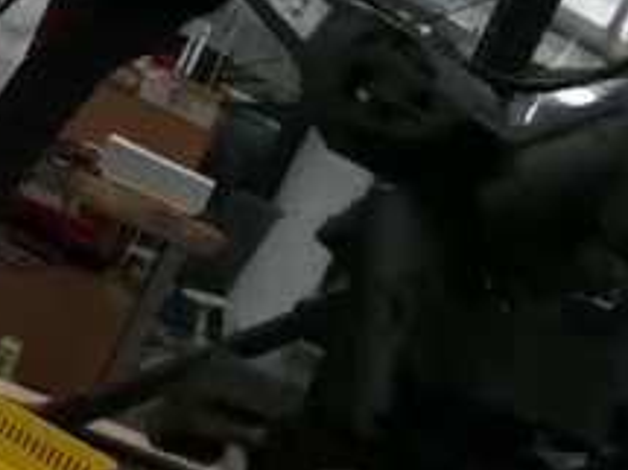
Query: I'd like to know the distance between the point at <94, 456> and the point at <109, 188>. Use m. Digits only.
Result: 1.78
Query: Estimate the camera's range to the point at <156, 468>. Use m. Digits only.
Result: 0.82
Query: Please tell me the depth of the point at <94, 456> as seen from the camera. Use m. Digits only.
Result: 0.58
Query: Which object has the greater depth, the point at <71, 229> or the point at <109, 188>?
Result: point at <71, 229>
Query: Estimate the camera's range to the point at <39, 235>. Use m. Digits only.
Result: 2.62
